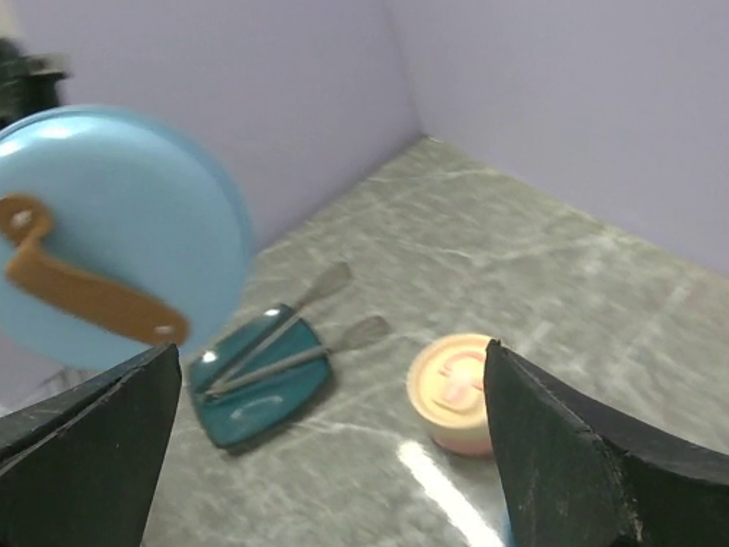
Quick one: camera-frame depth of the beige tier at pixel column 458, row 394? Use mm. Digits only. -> 576
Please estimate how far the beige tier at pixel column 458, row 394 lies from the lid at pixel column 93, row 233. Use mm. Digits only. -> 447
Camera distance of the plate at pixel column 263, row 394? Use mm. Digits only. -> 723
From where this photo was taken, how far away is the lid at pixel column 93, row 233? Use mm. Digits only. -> 196
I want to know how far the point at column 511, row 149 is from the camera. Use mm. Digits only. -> 866
